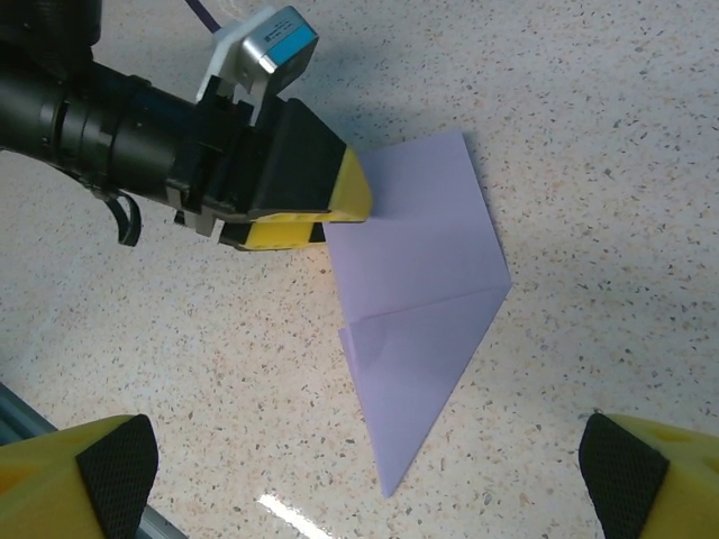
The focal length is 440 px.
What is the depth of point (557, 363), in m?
0.22
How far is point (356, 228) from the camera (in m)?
0.30
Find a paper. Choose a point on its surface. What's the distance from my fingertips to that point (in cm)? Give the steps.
Where the fingertips would meet: at (367, 437), depth: about 9.3 cm
Paper: at (422, 275), depth: about 26.9 cm
Forward = object depth - fingertip depth = 26.9 - 9.3 = 17.6 cm
Right of the fingertips: about 3.6 cm
Down from the fingertips: about -3.4 cm
Straight-line distance = sqrt(forward^2 + right^2 + down^2) = sqrt(17.6^2 + 3.6^2 + (-3.4)^2) = 18.3 cm
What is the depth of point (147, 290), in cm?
36.8
